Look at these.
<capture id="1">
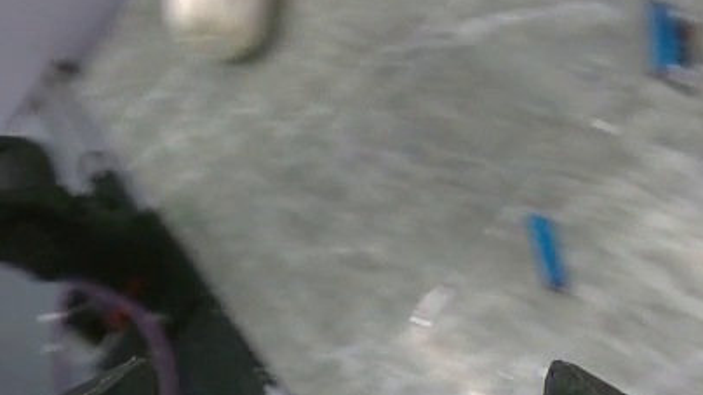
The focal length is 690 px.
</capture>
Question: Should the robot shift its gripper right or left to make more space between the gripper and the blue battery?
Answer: left

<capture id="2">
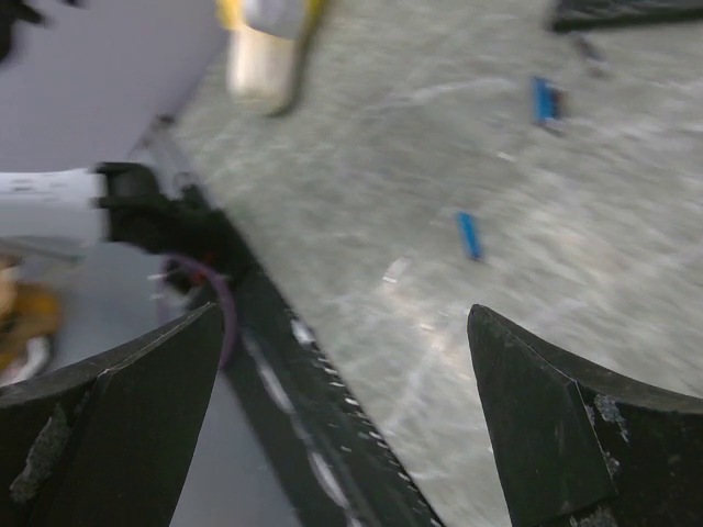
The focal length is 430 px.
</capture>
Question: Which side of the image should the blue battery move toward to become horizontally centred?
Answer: left

